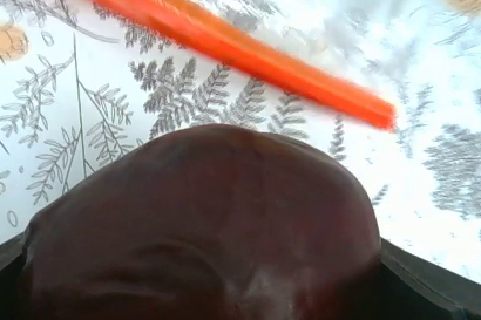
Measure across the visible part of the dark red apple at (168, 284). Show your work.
Real size ≈ 7.7 cm
Opposite edges: (19, 284), (376, 284)
Size in the image = 376 - 19 = 357 px
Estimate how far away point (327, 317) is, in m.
0.090
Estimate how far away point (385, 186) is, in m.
0.237
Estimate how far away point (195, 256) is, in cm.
8.6
